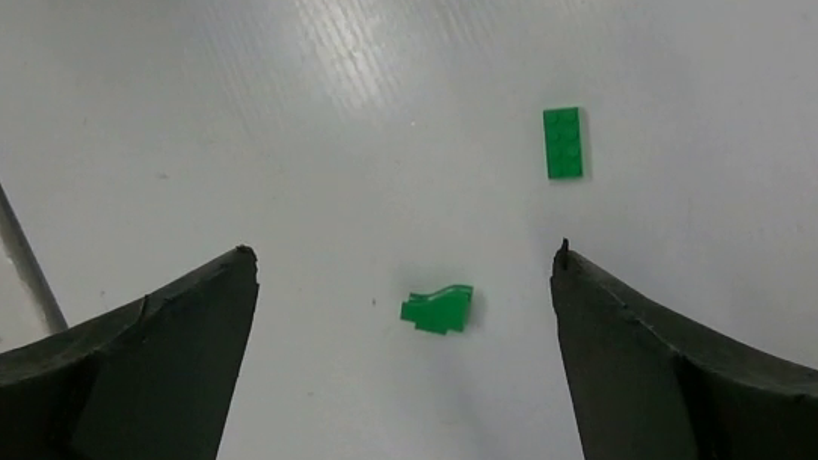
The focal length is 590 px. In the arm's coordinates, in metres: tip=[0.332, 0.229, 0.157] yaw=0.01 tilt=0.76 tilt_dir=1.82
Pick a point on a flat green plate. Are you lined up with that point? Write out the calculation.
Flat green plate: at (563, 142)
Going straight down, the gripper lands at: (480, 185)
Gap right in the image: about 0.039 m
Gap up in the image: about 0.022 m
Image right, in the arm's axes = (cos(yaw), sin(yaw)) = (cos(0.01), sin(0.01)) = (1.000, 0.010)
Image up, in the arm's axes = (-sin(yaw), cos(yaw)) = (-0.010, 1.000)
Move = gap right * image right + gap up * image up = 0.039 * (1.000, 0.010) + 0.022 * (-0.010, 1.000) = (0.039, 0.022) m
Goal = tip + move = (0.332, 0.229) + (0.039, 0.022) = (0.371, 0.251) m
Length of the move = sqrt(0.039^2 + 0.022^2) = 0.045 m
Lined up (within 0.02 m)? 0.045 >= 0.02, so no
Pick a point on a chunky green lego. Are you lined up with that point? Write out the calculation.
Chunky green lego: at (438, 309)
Going straight down, the gripper lands at: (480, 185)
Gap right in the image: about -0.018 m
Gap up in the image: about -0.060 m
Image right, in the arm's axes = (cos(yaw), sin(yaw)) = (cos(0.01), sin(0.01)) = (1.000, 0.010)
Image up, in the arm's axes = (-sin(yaw), cos(yaw)) = (-0.010, 1.000)
Move = gap right * image right + gap up * image up = -0.018 * (1.000, 0.010) + (-0.060) * (-0.010, 1.000) = (-0.017, -0.060) m
Goal = tip + move = (0.332, 0.229) + (-0.017, -0.060) = (0.315, 0.169) m
Length of the move = sqrt((-0.017)^2 + (-0.060)^2) = 0.062 m
Lined up (within 0.02 m)? 0.062 >= 0.02, so no
